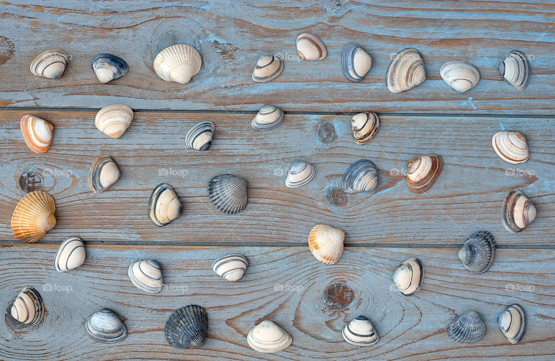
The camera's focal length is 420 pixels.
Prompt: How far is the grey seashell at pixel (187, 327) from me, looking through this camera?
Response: About 305 millimetres from the camera.

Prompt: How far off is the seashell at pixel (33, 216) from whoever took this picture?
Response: Approximately 298 millimetres.

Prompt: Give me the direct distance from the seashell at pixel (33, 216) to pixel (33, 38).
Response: It's about 129 millimetres.

